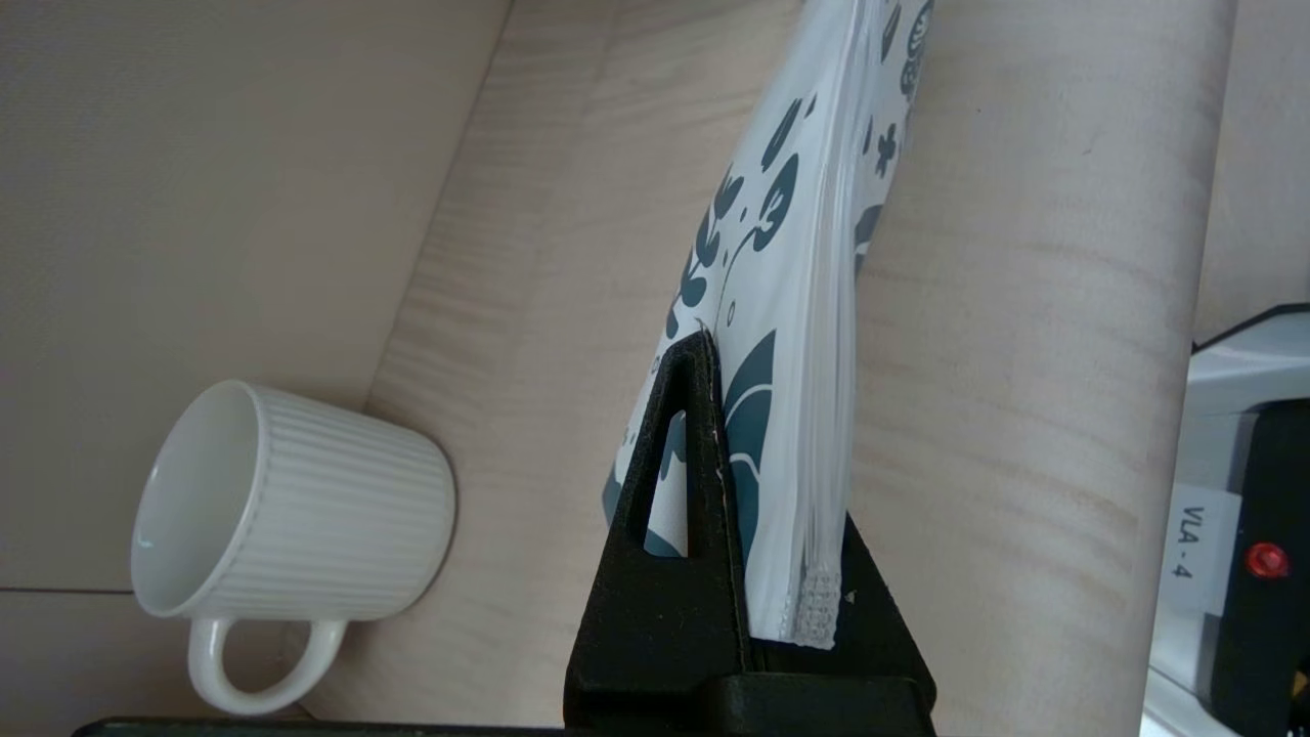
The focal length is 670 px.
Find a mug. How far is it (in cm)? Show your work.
Pixel: (298, 510)
Edge pixels: (137, 517), (416, 598)
Size in pixels = √((416 - 137)² + (598 - 517)²) = 291 px
True size ≈ 11.7 cm
Distance from the camera = focal length · true size / size in pixels = 670 · 11.7 / 291 = 26.9 cm
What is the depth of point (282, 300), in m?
0.349
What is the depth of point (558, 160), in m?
0.354
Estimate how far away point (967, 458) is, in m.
0.204
